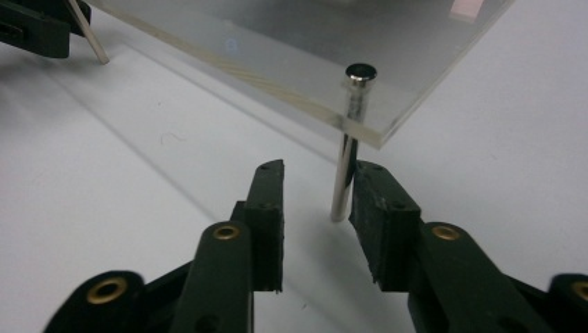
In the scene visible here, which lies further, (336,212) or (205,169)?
(205,169)

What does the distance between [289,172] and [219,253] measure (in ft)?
0.28

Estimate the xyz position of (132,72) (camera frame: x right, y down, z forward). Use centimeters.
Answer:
(-11.5, -6.7, 21.4)

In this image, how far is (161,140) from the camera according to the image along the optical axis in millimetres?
172

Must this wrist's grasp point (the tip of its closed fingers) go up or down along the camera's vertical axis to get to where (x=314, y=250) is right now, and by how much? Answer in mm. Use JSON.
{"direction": "down", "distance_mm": 28}

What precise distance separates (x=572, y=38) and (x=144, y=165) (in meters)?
0.24

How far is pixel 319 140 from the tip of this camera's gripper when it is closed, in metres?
0.05

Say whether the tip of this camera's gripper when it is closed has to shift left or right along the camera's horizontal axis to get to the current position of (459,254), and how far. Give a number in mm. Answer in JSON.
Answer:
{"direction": "right", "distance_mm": 25}

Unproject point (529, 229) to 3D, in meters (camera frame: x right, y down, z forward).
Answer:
(0.091, 0.025, 0.115)

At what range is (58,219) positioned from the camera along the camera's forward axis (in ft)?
0.50

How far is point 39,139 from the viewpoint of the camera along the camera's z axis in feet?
0.62

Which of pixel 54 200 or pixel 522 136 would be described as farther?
pixel 54 200

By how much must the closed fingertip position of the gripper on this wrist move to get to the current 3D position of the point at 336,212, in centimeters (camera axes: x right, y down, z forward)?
(0.9, 1.3, 1.4)

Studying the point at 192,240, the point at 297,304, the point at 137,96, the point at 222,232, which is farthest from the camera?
the point at 137,96

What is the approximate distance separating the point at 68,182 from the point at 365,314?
0.17 m

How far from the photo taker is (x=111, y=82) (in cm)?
21.2

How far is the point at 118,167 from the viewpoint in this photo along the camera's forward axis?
166mm

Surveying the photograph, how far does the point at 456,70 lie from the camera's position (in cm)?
16.4

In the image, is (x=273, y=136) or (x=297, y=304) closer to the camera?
(x=297, y=304)

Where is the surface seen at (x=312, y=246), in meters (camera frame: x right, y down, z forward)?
(0.008, 0.033, 0.125)

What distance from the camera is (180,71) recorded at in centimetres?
20.5

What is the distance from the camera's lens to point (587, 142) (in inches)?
5.13

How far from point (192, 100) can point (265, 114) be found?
5.2 cm

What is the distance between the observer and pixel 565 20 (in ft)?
0.56

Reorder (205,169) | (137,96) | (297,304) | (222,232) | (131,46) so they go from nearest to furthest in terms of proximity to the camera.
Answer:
(222,232) < (297,304) < (205,169) < (137,96) < (131,46)

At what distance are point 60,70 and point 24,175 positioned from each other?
101mm

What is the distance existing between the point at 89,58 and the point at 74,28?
0.03m
